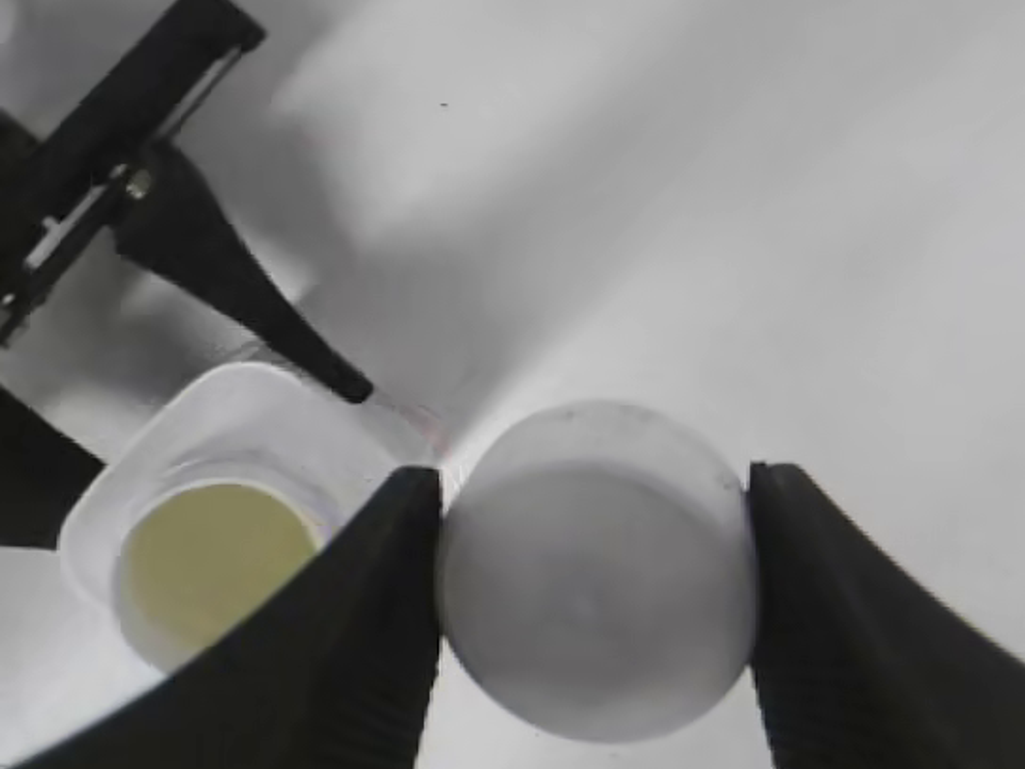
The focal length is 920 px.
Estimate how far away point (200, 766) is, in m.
0.06
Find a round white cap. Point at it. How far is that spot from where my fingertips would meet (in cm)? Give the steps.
Where the fingertips would meet: at (598, 534), depth ≈ 12.1 cm
Round white cap: at (598, 570), depth ≈ 10.8 cm
Ahead = object depth − fingertip depth = 10.8 − 12.1 = -1.3 cm
Right of the fingertips ≈ 0.0 cm
Down from the fingertips ≈ 0.1 cm
Total distance = √(ahead² + right² + down²) = √((-1.3)² + 0.0² + 0.1²) = 1.3 cm
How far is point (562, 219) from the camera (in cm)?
27.0
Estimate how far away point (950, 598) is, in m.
0.29
